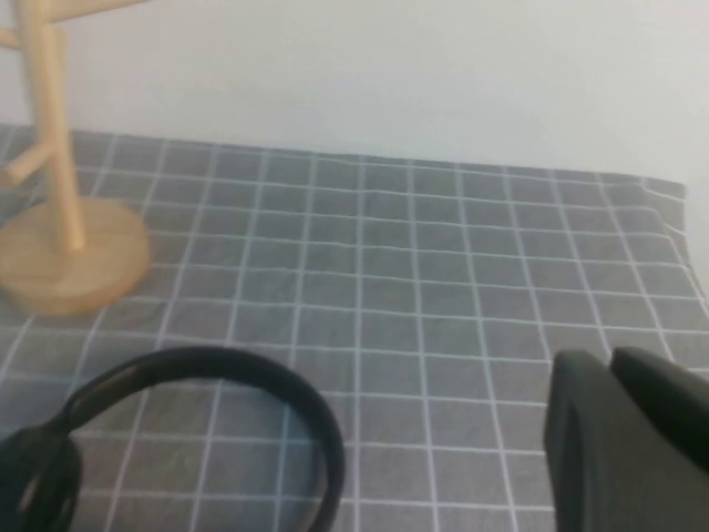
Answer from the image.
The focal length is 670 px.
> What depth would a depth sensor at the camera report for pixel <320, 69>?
roughly 63.2 centimetres
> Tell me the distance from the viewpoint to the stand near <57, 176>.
roughly 49.7 centimetres
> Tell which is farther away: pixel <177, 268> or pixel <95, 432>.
pixel <177, 268>
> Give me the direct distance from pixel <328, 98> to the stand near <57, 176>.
roughly 26.8 centimetres
